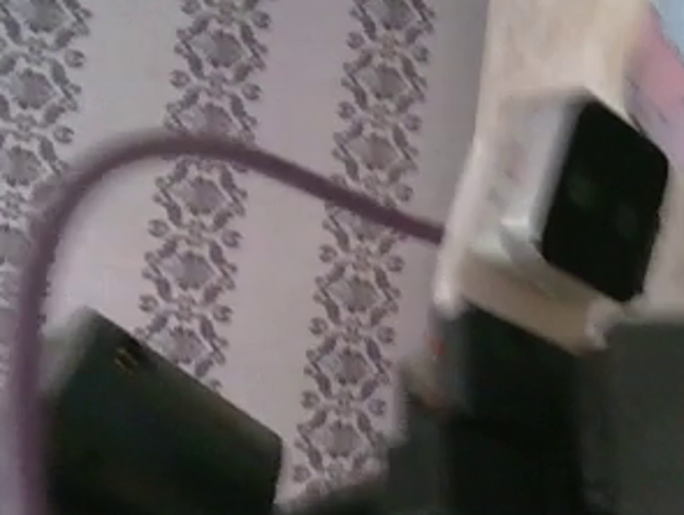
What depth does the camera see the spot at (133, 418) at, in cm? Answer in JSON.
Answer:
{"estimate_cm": 20.6}
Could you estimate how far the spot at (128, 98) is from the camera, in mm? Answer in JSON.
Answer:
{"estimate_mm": 756}
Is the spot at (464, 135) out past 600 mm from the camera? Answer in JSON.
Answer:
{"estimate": true}
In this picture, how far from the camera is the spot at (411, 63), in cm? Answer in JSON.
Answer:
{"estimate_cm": 78.8}
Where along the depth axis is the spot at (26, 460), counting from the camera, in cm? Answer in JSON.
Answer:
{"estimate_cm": 19.1}
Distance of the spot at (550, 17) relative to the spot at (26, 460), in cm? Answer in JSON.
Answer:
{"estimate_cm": 45.9}
